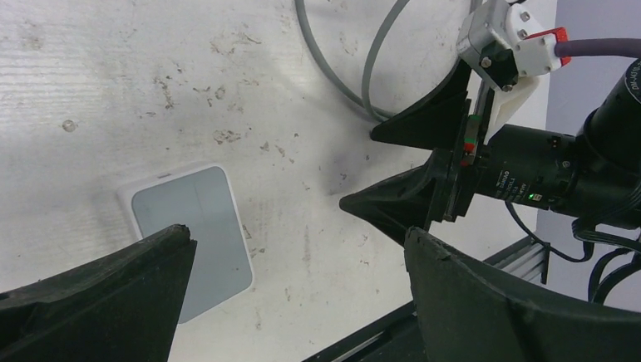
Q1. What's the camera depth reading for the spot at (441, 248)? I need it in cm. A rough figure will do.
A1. Along the camera's viewing axis, the spot at (441, 248) is 11 cm out.

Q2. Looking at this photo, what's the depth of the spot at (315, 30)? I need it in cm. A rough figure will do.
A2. Looking through the camera, the spot at (315, 30) is about 31 cm away.

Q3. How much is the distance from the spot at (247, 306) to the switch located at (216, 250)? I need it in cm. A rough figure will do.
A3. Between the spot at (247, 306) and the switch located at (216, 250), the distance is 8 cm.

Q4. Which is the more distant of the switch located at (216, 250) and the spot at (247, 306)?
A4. Between the switch located at (216, 250) and the spot at (247, 306), the object deeper in the scene is the spot at (247, 306).

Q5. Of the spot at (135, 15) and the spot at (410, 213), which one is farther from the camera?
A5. Of the spot at (410, 213) and the spot at (135, 15), the one with the larger depth is the spot at (410, 213).

